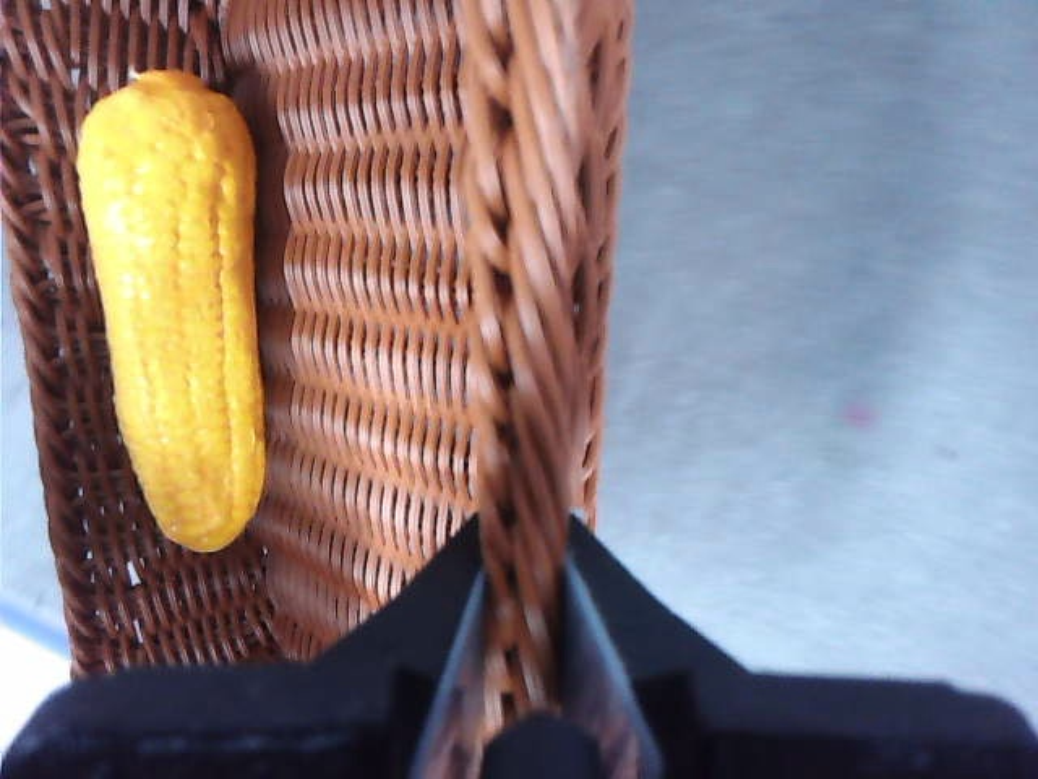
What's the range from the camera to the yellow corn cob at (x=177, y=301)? About 8.2 in.
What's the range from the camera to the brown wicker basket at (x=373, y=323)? About 7.6 in.
